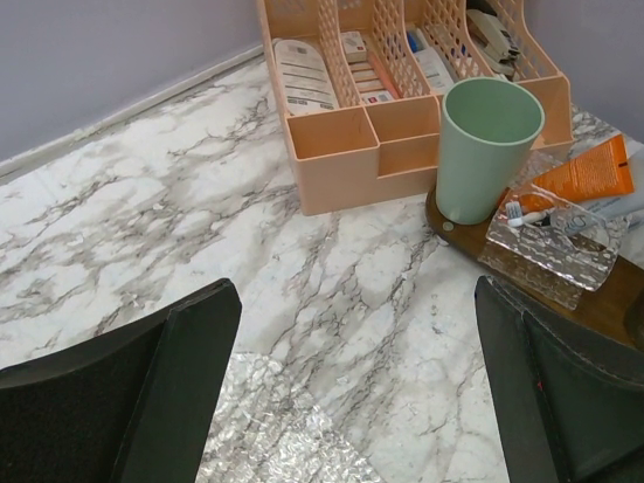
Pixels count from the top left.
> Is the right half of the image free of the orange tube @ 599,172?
no
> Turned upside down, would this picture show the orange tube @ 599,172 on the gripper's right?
no
